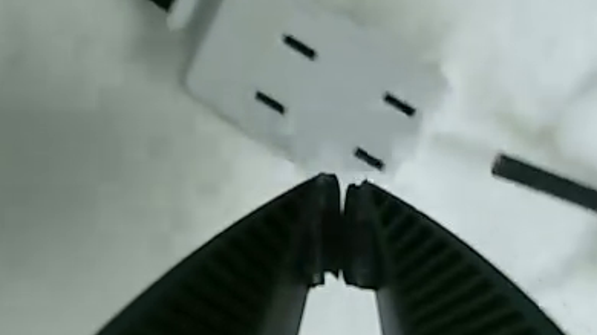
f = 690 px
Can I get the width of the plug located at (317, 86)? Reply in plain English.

Around 0.033 meters, I'd say.

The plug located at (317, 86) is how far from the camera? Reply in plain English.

I'd say 0.152 meters.

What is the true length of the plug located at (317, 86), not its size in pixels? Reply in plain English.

0.052 meters, roughly.

